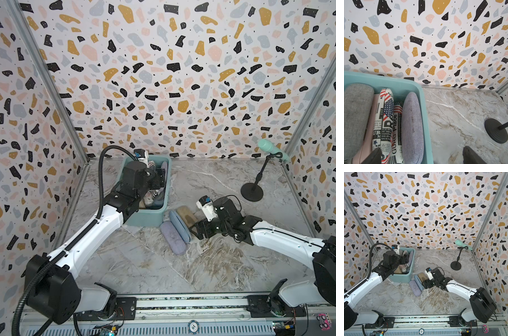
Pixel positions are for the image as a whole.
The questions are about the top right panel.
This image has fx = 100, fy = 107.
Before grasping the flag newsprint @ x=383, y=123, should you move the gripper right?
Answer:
no
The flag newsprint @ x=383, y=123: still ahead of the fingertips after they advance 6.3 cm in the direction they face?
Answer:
yes
